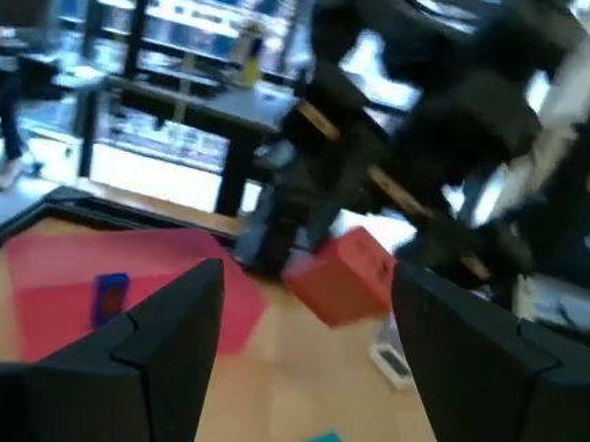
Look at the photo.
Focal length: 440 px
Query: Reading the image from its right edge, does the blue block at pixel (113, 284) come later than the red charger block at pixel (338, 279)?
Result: yes
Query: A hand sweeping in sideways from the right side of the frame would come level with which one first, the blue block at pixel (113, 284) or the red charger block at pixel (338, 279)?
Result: the red charger block
